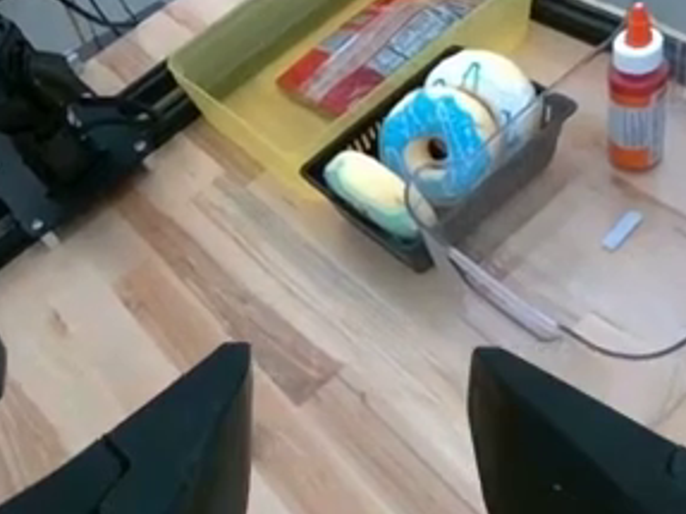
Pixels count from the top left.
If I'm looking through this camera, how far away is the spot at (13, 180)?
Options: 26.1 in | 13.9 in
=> 26.1 in
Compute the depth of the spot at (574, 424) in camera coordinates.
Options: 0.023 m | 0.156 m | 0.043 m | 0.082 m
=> 0.082 m
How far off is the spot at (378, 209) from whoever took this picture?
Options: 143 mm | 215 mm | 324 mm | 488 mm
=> 488 mm
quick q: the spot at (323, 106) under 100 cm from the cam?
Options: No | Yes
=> Yes
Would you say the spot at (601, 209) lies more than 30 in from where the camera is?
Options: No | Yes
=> No
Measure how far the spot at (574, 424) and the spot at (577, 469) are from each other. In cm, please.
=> 0.7 cm
